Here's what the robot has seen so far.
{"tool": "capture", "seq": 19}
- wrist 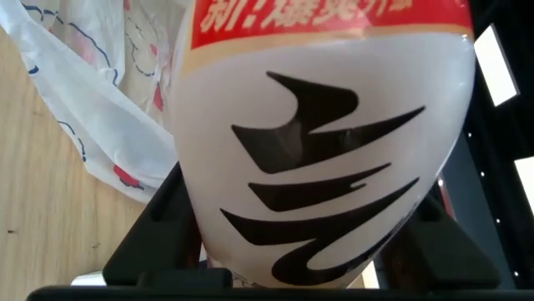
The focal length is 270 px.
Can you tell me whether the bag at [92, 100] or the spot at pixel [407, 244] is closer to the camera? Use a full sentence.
Between the bag at [92, 100] and the spot at pixel [407, 244], the lens is nearest to the spot at pixel [407, 244].
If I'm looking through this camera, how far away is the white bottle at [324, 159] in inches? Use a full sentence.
The white bottle at [324, 159] appears at a camera distance of 2.2 inches.
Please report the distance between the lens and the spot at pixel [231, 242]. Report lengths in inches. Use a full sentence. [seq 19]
Measured from the camera, the spot at pixel [231, 242] is 3.0 inches away.
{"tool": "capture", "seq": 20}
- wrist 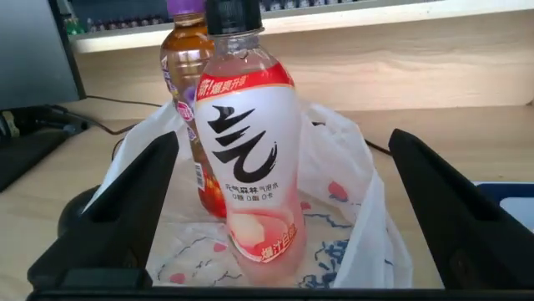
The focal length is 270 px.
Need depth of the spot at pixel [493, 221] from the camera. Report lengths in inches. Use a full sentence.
The spot at pixel [493, 221] lies at roughly 3.1 inches from the camera.
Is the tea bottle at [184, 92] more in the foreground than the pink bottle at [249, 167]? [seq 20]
no
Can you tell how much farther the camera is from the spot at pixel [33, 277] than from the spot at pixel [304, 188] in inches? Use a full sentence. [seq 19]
Relative to the spot at pixel [304, 188], the spot at pixel [33, 277] is further back by 3.4 inches.
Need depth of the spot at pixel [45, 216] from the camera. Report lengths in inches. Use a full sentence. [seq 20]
Relative to the camera, the spot at pixel [45, 216] sits at a depth of 13.6 inches.
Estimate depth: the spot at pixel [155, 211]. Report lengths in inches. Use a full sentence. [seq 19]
Measured from the camera, the spot at pixel [155, 211] is 3.3 inches away.
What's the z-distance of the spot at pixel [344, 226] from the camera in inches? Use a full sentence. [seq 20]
From the lens, the spot at pixel [344, 226] is about 10.7 inches away.
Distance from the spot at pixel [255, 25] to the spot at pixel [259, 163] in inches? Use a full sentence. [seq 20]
The real-world distance between the spot at pixel [259, 163] and the spot at pixel [255, 25] is approximately 2.9 inches.
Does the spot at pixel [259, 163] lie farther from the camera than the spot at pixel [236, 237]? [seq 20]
no
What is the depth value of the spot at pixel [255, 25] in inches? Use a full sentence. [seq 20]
Relative to the camera, the spot at pixel [255, 25] sits at a depth of 5.5 inches.
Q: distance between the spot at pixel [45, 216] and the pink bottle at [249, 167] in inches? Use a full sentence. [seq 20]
Taking depth into account, the spot at pixel [45, 216] and the pink bottle at [249, 167] are 13.3 inches apart.
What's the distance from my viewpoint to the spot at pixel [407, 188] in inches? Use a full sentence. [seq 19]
The distance between the lens and the spot at pixel [407, 188] is 2.4 inches.
